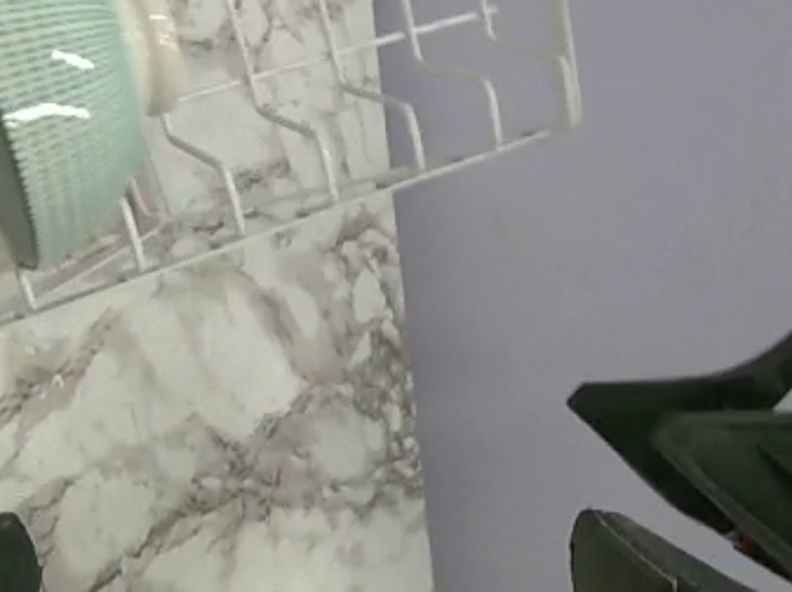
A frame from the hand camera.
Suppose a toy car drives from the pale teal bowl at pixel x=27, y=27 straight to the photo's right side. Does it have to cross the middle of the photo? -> Yes.
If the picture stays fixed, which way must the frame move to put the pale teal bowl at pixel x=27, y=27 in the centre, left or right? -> Left.
